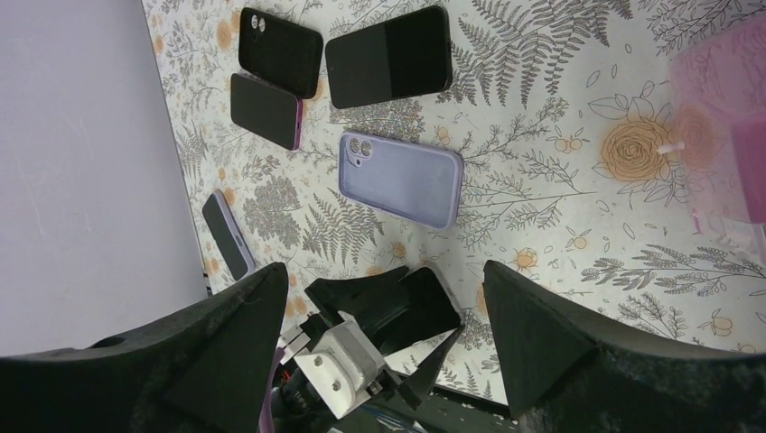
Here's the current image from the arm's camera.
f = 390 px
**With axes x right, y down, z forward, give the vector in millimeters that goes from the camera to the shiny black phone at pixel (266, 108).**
-156, -146, 507

